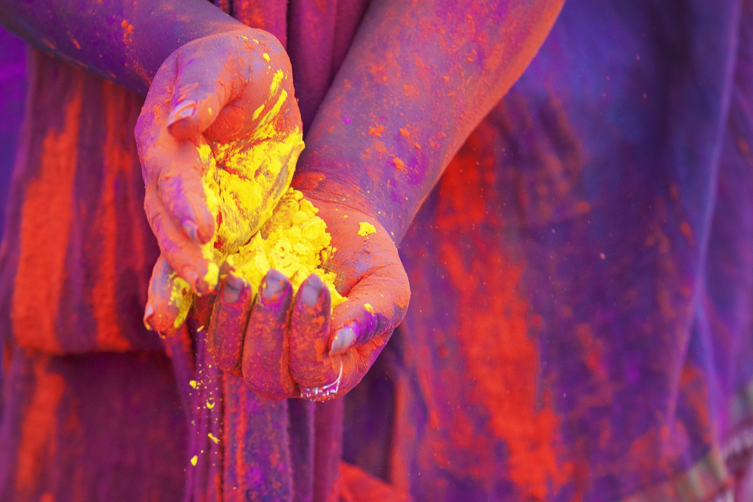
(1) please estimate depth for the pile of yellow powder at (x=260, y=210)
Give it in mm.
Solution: 394 mm
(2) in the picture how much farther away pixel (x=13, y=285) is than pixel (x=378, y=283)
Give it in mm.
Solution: 81 mm
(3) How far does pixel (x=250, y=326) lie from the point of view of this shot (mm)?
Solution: 355 mm
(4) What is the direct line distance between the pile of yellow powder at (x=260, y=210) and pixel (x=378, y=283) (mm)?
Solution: 72 mm
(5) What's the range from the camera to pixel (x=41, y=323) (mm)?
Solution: 465 mm
